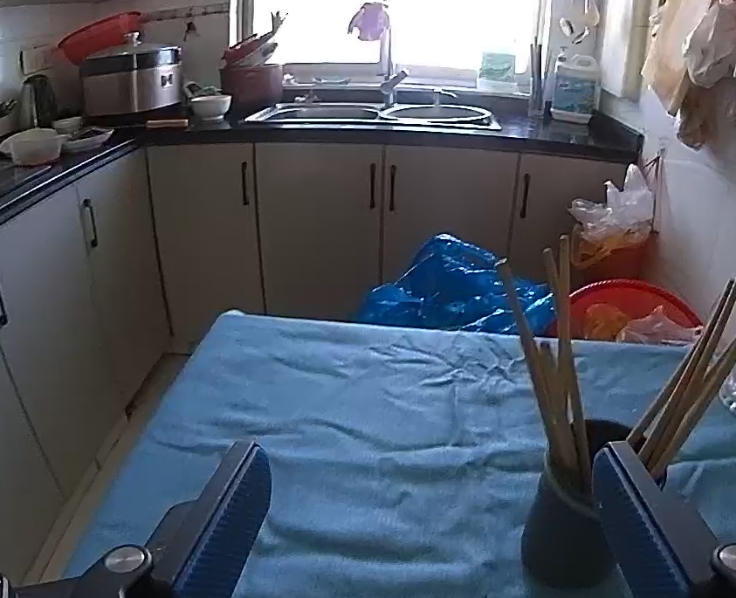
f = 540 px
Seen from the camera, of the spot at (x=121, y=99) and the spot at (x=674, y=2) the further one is the spot at (x=121, y=99).
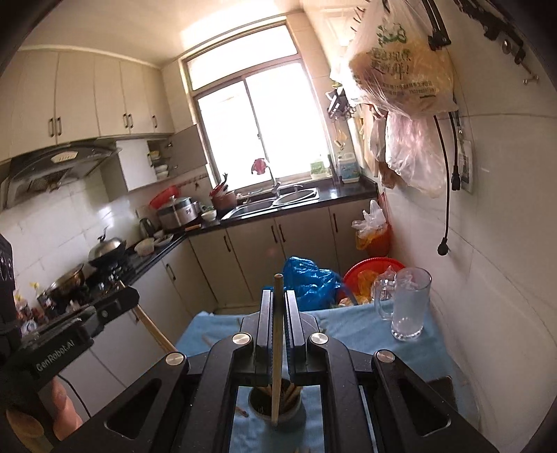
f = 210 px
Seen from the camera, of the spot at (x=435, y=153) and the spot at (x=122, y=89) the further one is the spot at (x=122, y=89).
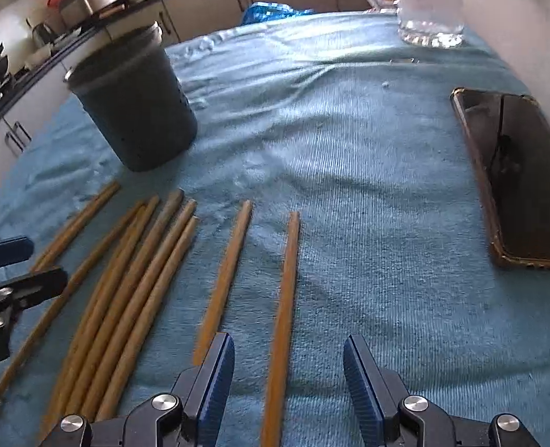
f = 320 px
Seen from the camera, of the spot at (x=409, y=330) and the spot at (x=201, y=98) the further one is the spot at (x=201, y=98).
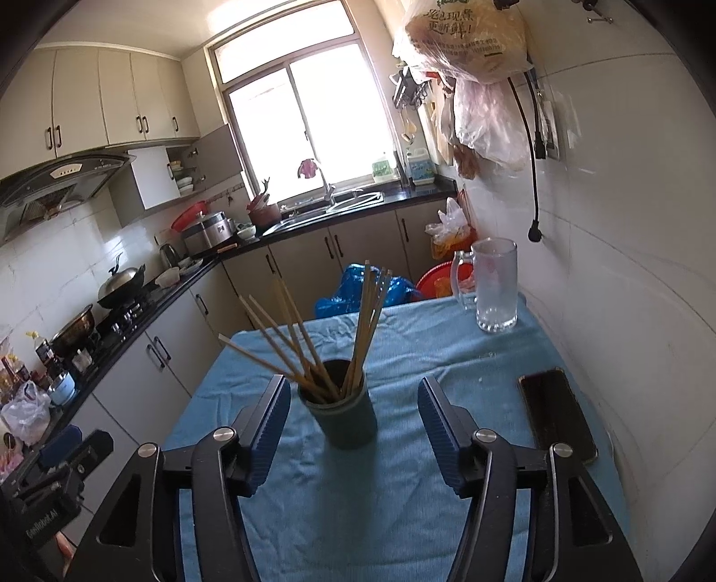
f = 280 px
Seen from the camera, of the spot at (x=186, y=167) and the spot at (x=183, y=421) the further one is the spot at (x=186, y=167).
